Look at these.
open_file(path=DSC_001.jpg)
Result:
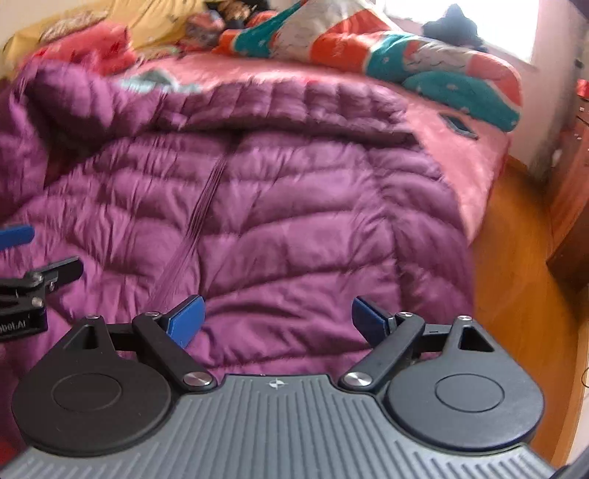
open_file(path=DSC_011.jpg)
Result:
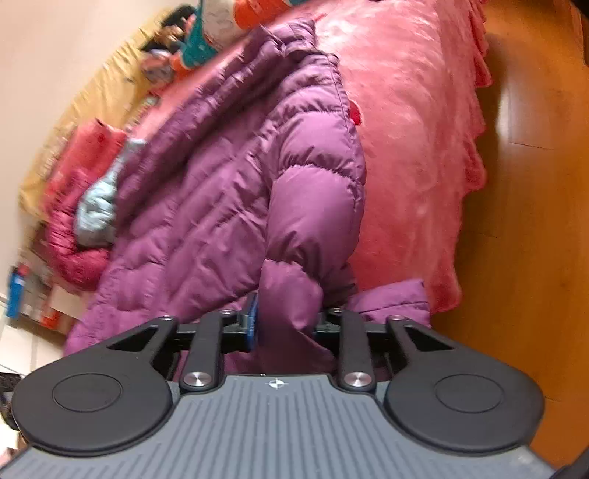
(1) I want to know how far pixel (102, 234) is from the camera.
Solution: 49.6 centimetres.
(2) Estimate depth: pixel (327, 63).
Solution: 24.7 centimetres.
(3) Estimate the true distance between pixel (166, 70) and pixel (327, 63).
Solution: 155.8 centimetres.
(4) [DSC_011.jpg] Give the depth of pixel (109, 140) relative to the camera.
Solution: 105.8 centimetres.
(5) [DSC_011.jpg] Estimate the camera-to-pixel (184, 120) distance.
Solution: 36.8 centimetres.
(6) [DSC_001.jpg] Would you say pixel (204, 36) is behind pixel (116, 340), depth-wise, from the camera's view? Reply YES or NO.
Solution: YES.
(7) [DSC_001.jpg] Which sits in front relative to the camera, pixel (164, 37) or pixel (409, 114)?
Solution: Pixel (409, 114).
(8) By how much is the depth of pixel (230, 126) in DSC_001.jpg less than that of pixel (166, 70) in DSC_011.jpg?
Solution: 92.4 centimetres.
